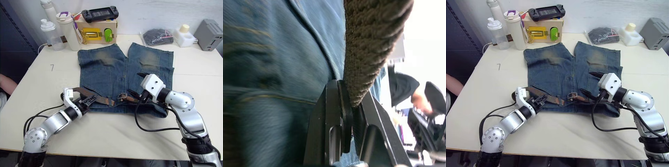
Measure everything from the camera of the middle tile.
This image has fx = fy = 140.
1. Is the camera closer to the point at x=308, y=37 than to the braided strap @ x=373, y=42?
No
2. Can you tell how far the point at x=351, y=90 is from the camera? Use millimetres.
Approximately 66 millimetres
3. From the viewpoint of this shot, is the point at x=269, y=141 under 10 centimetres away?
Yes
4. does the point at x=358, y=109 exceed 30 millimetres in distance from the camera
Yes
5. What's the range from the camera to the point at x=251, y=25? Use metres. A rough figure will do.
Approximately 0.08 metres
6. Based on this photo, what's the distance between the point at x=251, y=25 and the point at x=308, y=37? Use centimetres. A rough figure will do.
Approximately 5 centimetres
